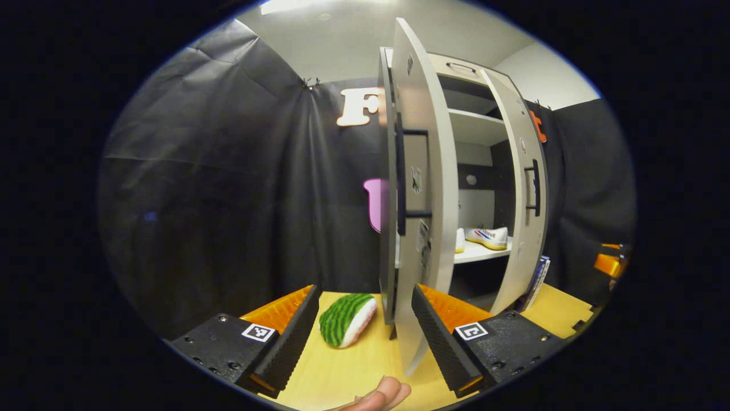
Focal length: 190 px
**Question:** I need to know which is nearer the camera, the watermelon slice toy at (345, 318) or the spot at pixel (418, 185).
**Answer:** the spot at pixel (418, 185)

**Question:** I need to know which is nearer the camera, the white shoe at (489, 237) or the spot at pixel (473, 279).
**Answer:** the white shoe at (489, 237)

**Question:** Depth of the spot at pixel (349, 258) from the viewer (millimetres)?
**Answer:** 869 mm

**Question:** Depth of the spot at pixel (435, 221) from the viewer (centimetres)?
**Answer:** 16.2 cm

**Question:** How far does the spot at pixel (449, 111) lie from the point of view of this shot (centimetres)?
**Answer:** 40.7 cm

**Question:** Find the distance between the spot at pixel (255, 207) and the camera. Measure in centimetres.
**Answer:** 50.6 cm

